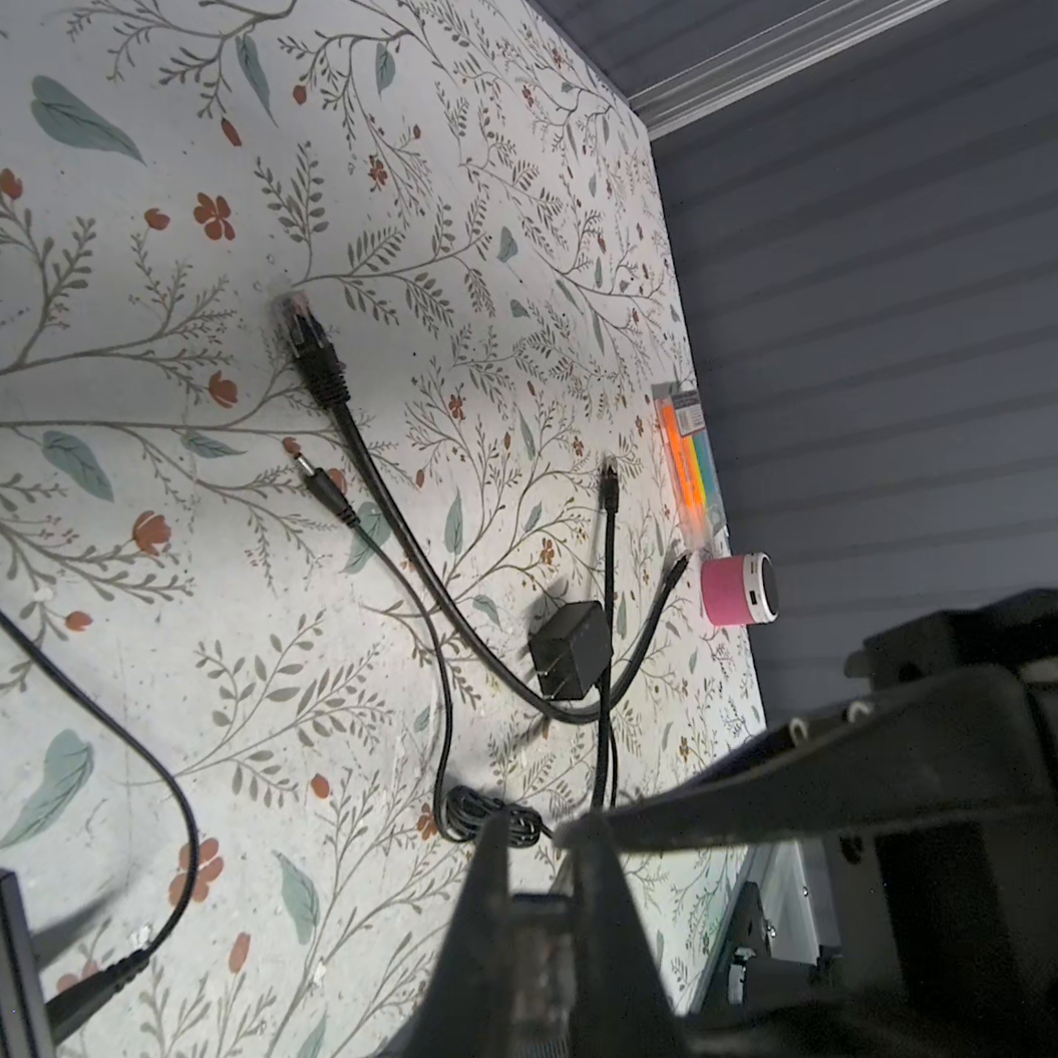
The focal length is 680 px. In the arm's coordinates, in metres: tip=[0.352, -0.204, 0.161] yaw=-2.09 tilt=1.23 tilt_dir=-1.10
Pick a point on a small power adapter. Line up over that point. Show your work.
Small power adapter: pixel (570, 646)
Spot straight below the gripper: (26, 844)
Error right in the picture ≈ 0.228 m
Error up in the picture ≈ 0.081 m
Picture right, in the arm's axes = (cos(yaw), sin(yaw)) = (cos(-2.09), sin(-2.09)) = (-0.496, -0.868)
Picture up, in the arm's axes = (-sin(yaw), cos(yaw)) = (0.868, -0.496)
Move = error right × picture right + error up × picture up = 0.228 × (-0.496, -0.868) + 0.081 × (0.868, -0.496) = (-0.043, -0.238) m
New position = tip + move = (0.352, -0.204) + (-0.043, -0.238) = (0.309, -0.442) m
Distance to move = √((-0.043)² + (-0.238)²) = 0.242 m
Lined up before the move (within 0.02 m)? 0.242 ≥ 0.02, so no
